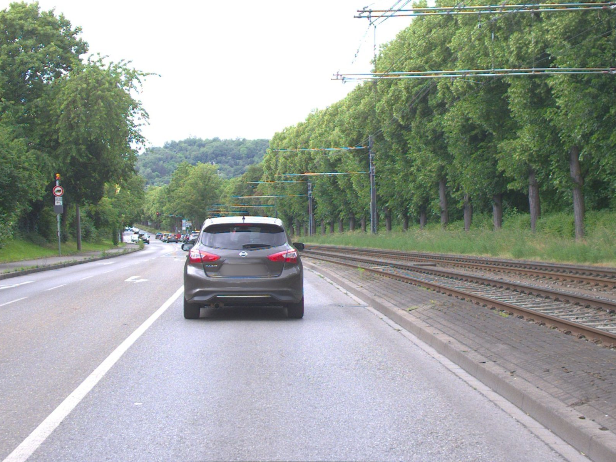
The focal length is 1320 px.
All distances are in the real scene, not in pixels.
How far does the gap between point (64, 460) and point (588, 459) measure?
324 centimetres

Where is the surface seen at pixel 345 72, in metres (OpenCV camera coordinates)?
(1.14, -4.70, 39.54)

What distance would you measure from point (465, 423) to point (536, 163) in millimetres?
52848

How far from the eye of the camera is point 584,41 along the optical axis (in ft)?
147

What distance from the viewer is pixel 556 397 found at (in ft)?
33.0

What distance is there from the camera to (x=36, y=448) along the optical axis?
331 inches

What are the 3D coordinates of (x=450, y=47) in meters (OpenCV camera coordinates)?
(7.35, -9.41, 68.19)

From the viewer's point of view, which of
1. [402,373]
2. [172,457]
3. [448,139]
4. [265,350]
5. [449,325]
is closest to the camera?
[172,457]

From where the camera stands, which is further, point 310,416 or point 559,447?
point 310,416

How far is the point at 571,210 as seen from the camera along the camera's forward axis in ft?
205

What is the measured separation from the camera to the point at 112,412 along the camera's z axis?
10.0m

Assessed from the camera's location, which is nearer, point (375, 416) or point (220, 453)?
point (220, 453)

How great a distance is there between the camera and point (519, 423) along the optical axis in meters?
9.54

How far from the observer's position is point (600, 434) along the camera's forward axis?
829 centimetres

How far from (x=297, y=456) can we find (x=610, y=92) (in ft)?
126

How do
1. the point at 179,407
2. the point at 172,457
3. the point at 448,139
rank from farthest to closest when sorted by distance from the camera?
the point at 448,139 > the point at 179,407 > the point at 172,457

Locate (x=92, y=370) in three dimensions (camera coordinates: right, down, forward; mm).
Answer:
(-2054, 1320, 12559)

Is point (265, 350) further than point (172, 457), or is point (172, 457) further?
point (265, 350)

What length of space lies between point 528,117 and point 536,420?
164ft

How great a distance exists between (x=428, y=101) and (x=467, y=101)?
8.17 metres

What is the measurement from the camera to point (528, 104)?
53.7m

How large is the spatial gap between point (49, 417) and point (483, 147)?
198ft

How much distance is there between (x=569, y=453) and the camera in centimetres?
844
